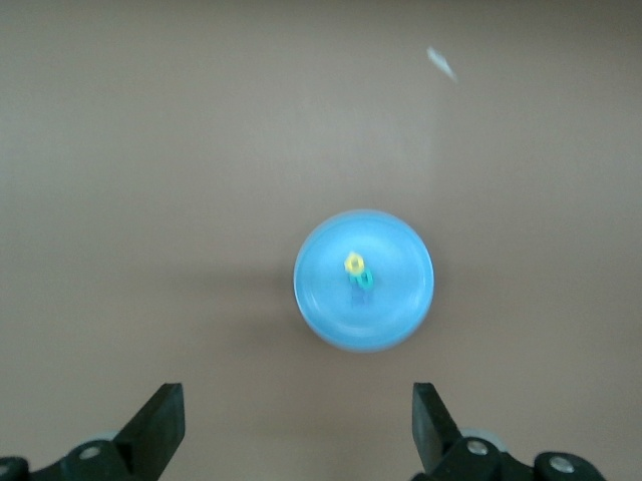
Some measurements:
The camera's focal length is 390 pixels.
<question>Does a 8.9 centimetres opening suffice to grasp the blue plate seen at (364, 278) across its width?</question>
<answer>no</answer>
